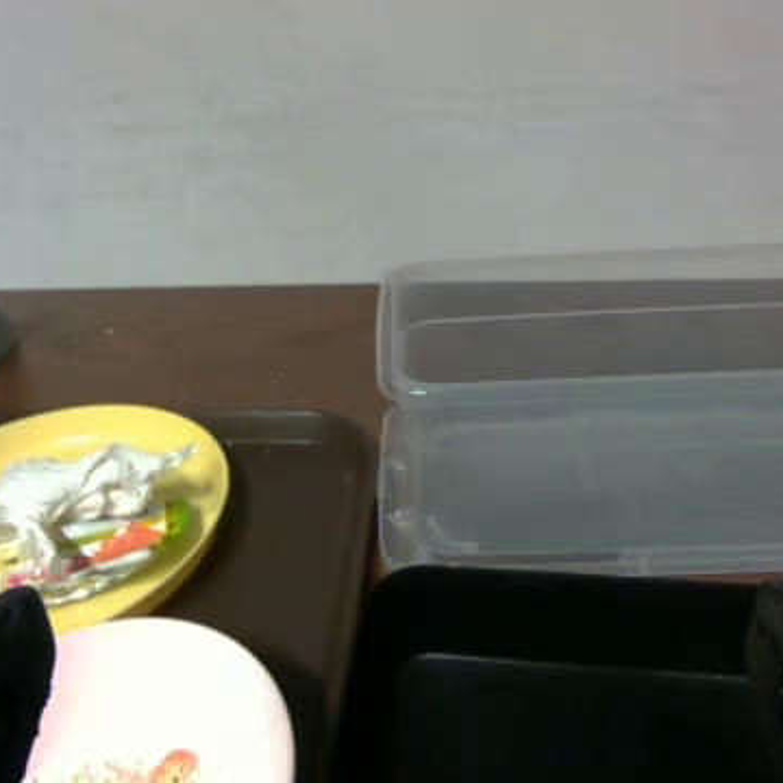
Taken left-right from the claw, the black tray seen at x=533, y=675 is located 5.7 cm to the right.
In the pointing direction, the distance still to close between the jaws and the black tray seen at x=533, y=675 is 13.2 cm.
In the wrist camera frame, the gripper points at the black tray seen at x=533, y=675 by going down.
